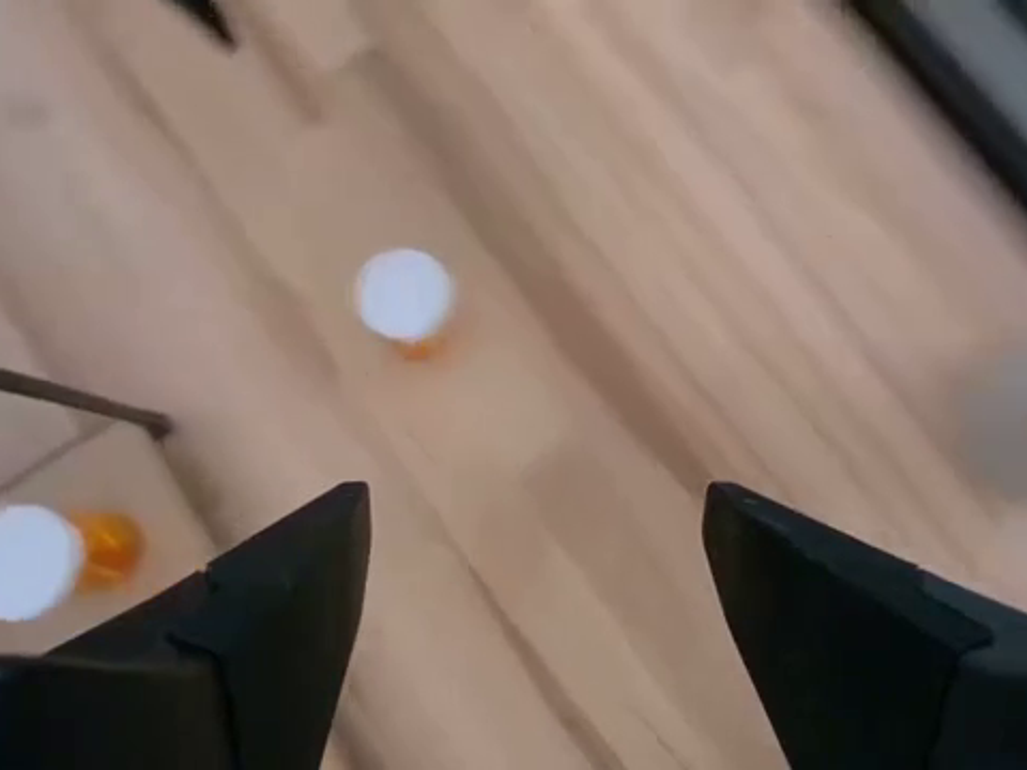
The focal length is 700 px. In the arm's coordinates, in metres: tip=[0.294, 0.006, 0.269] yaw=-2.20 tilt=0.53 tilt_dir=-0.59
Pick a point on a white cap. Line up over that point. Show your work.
White cap: pixel (22, 548)
Where the gripper would land: (512, 508)
Offset right in the picture ≈ -0.196 m
Offset up in the picture ≈ -0.016 m
Picture right, in the arm's axes = (cos(yaw), sin(yaw)) = (cos(-2.20), sin(-2.20)) = (-0.589, -0.808)
Picture up, in the arm's axes = (-sin(yaw), cos(yaw)) = (0.808, -0.589)
Move = offset right · picture right + offset up · picture up = -0.196 · (-0.589, -0.808) + (-0.016) · (0.808, -0.589) = (0.103, 0.168) m
New position = tip + move = (0.294, 0.006) + (0.103, 0.168) = (0.397, 0.174) m
Distance to move = √(0.103² + 0.168²) = 0.197 m
Lined up to begin with (within 0.02 m)? 0.197 ≥ 0.02, so no
